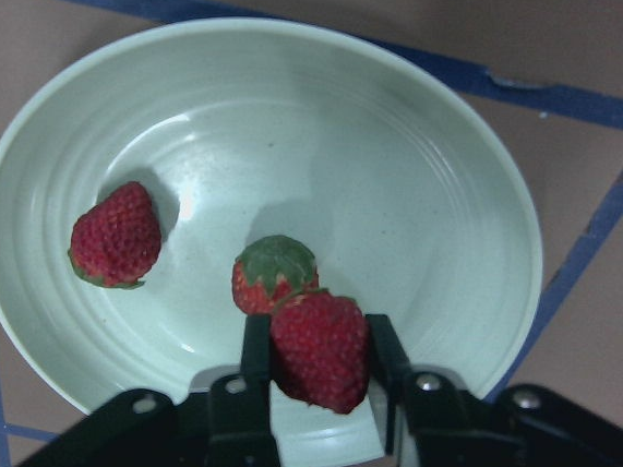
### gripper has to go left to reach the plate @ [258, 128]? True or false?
true

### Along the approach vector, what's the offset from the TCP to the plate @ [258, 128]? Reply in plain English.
Counting only the direction the gripper points, the plate @ [258, 128] is ahead of the jaw tips by 2.1 centimetres.

